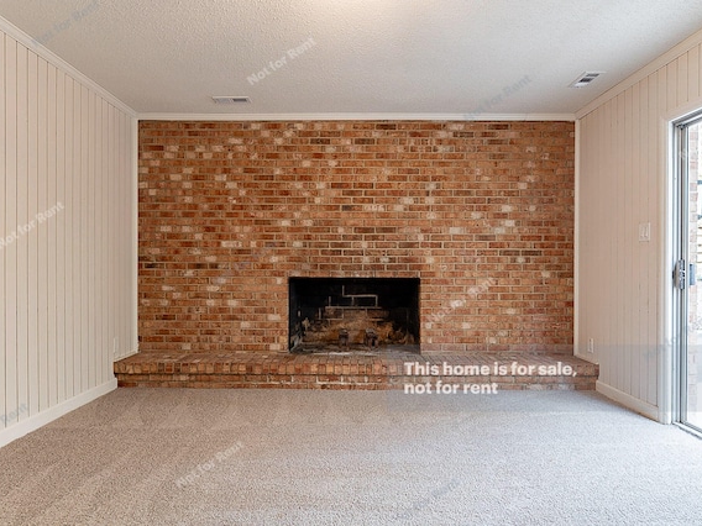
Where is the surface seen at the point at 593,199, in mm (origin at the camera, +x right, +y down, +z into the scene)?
(2138, -560, 4377)

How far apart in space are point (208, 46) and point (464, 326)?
3.24 m

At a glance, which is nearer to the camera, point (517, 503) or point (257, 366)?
point (517, 503)

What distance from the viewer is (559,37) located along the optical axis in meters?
3.06

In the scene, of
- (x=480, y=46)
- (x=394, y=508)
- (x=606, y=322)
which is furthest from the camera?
(x=606, y=322)

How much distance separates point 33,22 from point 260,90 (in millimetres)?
1595

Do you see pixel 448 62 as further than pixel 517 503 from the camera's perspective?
Yes

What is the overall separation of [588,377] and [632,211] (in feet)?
4.85

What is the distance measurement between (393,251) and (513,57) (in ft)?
6.65

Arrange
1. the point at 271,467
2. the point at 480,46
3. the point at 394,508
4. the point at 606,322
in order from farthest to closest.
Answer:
the point at 606,322
the point at 480,46
the point at 271,467
the point at 394,508

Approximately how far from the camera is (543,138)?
187 inches

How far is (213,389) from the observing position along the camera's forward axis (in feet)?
14.0

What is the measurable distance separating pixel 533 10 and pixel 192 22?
76.4 inches

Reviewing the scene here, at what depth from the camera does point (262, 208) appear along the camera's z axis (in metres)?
4.77

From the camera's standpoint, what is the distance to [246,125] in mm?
4756

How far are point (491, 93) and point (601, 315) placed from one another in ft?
6.89

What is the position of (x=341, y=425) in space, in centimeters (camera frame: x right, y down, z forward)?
(-6, 109, 334)

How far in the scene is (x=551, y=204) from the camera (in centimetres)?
475

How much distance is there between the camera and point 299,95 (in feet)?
13.8

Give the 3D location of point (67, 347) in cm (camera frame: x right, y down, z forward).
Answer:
(-206, 61, 362)

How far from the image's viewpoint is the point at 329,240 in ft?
15.7

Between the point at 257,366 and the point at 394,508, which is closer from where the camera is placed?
the point at 394,508

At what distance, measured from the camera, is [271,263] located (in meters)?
4.78
